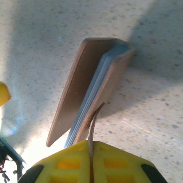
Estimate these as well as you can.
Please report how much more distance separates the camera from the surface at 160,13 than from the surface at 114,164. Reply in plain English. Approximately 0.053m.
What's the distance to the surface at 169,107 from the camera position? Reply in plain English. Close to 0.135m.
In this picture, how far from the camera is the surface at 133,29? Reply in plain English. The surface at 133,29 sits about 0.140m away.
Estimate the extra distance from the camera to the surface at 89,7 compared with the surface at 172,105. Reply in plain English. The surface at 89,7 is 0.031m farther back.
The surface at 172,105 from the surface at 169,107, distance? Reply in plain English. I get 0.003m.
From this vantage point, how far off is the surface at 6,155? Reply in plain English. Its depth is about 0.391m.
